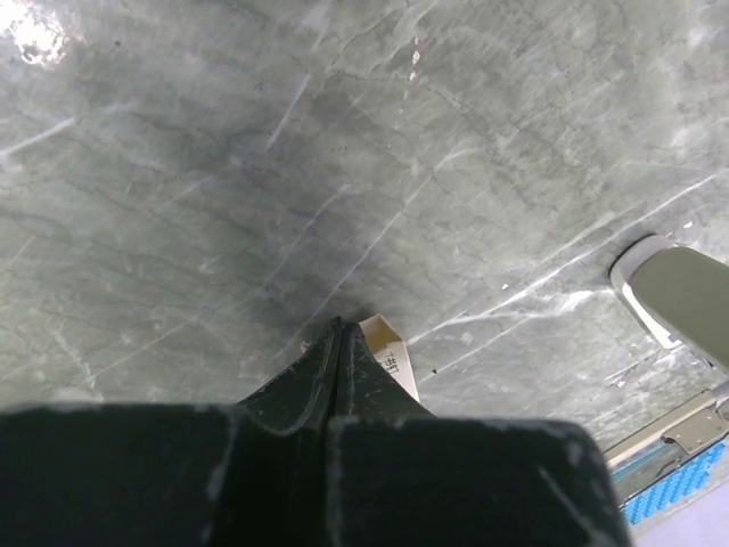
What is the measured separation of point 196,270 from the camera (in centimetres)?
12.7

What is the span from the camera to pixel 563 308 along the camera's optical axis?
0.206 meters

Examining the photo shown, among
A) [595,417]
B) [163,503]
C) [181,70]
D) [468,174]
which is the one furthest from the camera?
[595,417]

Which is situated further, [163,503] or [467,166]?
[467,166]

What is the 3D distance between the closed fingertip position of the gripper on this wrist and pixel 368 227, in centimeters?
3.5

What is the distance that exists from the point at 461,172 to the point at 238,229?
0.069 m

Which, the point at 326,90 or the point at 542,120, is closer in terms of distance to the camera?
the point at 326,90

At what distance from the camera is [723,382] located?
35.7cm

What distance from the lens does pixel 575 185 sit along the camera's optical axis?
0.159 metres

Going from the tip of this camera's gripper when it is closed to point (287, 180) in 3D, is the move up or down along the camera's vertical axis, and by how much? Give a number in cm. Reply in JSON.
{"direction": "up", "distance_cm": 4.3}

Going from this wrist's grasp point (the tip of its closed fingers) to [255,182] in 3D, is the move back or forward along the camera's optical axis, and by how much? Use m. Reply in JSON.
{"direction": "back", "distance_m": 0.032}

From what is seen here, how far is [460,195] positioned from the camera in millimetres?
143

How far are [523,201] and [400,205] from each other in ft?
0.155

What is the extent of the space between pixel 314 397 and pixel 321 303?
7.0 cm

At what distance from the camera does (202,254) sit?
0.410ft

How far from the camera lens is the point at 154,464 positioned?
0.031 metres

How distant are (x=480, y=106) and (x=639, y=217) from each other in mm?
102

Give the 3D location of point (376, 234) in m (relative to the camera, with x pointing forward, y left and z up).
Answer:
(0.142, -0.004, 0.013)

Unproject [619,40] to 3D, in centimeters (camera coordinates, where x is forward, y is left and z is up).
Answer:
(12.8, -7.4, 6.9)

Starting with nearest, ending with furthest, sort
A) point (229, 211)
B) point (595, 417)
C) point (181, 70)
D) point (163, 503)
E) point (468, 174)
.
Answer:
point (163, 503) → point (181, 70) → point (229, 211) → point (468, 174) → point (595, 417)

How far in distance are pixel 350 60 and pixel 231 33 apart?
2.8 cm

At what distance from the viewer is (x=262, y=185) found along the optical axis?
0.388ft

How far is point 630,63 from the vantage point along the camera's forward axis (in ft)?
0.440

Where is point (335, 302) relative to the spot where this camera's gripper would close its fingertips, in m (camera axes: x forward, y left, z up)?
(0.005, 0.004, 0.009)

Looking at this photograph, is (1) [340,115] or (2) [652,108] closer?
(1) [340,115]

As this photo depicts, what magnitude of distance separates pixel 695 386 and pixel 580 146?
0.971 ft

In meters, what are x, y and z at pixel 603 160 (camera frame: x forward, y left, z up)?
(0.156, -0.085, 0.041)
